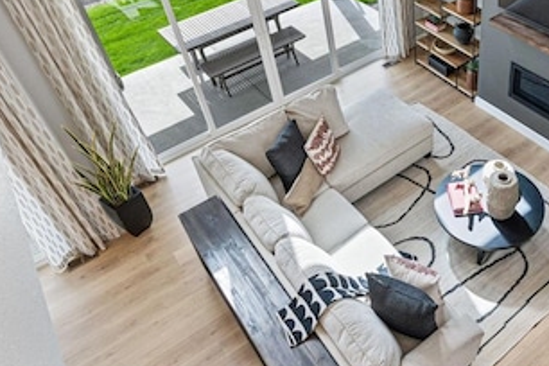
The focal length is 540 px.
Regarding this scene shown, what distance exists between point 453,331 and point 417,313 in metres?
0.33

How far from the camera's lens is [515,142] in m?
5.04

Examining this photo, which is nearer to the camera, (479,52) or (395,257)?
(395,257)

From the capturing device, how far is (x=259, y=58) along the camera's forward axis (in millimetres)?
5907

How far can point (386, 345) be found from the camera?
10.2 feet

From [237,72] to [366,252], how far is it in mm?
2772

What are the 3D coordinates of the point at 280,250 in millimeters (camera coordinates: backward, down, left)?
(-3762, 436, -72)

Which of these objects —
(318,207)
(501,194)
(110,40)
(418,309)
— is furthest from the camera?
(110,40)

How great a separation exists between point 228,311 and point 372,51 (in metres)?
3.58

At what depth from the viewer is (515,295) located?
3.97 meters

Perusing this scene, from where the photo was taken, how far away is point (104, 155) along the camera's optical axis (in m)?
5.25

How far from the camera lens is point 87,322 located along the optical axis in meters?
4.79

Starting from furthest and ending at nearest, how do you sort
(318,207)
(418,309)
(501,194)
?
1. (318,207)
2. (501,194)
3. (418,309)

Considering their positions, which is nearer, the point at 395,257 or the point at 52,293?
the point at 395,257

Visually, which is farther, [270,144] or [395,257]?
[270,144]

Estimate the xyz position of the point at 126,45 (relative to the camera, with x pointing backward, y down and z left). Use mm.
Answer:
(-6080, -1493, 1522)

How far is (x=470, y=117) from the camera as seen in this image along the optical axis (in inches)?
213

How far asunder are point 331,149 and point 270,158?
0.52 m

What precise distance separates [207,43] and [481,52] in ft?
9.21

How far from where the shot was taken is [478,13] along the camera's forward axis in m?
5.11

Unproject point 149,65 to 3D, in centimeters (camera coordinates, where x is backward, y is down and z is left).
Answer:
(-634, -134, 134)

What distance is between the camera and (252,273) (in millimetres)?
3867

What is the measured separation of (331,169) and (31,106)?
2351 millimetres
